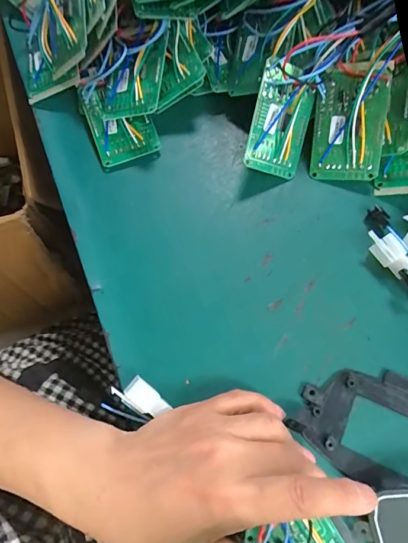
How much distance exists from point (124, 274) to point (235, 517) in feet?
0.552

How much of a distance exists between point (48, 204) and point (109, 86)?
6.50 inches

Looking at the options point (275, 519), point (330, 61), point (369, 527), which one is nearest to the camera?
point (275, 519)

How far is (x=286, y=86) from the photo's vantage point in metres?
0.263

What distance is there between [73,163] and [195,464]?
0.244 meters

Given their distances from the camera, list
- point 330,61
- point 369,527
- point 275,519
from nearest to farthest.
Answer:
point 275,519
point 369,527
point 330,61

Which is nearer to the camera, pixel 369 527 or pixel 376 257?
pixel 369 527

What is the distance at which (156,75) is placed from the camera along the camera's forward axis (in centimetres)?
27.3

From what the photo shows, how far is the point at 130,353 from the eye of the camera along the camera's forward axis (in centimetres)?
24.9

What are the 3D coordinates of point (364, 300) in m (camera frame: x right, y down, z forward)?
(0.113, 0.021, 0.261)

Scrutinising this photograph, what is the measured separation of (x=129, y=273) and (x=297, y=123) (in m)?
0.168

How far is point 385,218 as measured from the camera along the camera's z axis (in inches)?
10.76

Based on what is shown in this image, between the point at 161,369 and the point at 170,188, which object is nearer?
the point at 161,369

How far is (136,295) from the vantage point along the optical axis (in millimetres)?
266

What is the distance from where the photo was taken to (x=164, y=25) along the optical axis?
278 millimetres

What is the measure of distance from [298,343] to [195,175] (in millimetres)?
148

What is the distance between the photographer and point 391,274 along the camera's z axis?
0.267 m

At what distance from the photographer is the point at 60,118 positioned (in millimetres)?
314

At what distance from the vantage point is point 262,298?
0.263 meters

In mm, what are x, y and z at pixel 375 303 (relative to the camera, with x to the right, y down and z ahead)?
(121, 23, 261)

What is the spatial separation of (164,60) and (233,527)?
0.991ft

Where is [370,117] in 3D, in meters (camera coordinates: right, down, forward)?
(0.121, -0.112, 0.269)
